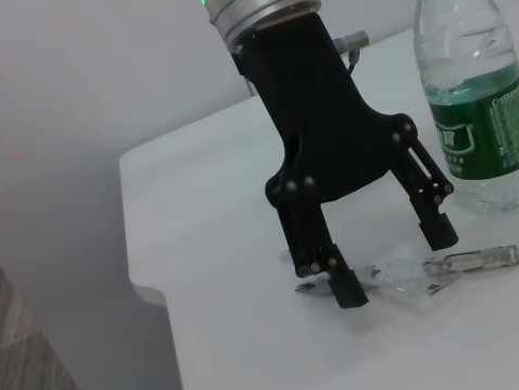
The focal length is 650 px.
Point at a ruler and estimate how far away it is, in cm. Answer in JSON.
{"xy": [398, 278], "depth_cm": 38.7}
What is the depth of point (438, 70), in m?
0.39
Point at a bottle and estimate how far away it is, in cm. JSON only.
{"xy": [472, 99], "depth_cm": 39.0}
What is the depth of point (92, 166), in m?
0.89
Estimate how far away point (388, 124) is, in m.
0.33
